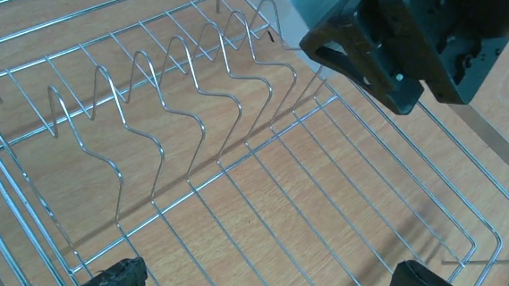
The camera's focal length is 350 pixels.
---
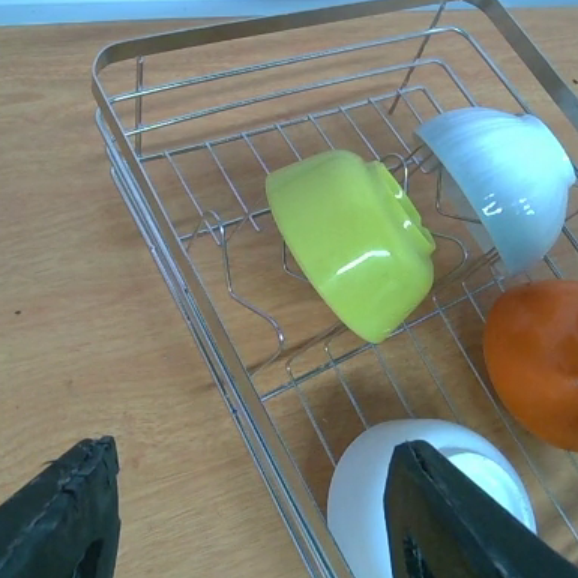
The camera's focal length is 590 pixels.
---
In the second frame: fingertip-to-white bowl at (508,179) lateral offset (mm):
144 to the right
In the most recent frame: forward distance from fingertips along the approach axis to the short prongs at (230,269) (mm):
283
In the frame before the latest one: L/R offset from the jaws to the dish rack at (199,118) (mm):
68 to the left
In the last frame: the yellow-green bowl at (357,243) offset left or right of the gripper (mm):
49 to the right
